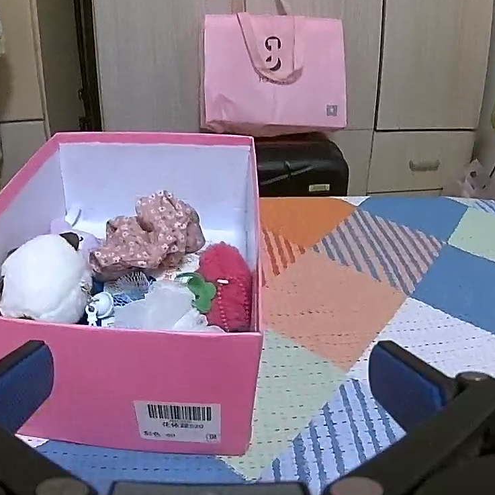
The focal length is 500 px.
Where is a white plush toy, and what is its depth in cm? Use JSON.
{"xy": [45, 276], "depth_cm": 34.9}
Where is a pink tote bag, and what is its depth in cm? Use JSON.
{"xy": [273, 72], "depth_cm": 103.5}
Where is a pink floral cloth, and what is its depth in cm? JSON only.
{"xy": [164, 230], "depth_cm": 38.2}
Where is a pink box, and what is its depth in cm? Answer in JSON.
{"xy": [108, 373], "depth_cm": 25.9}
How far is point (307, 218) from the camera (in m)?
0.56
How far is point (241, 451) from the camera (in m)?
0.29
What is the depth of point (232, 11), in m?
1.07
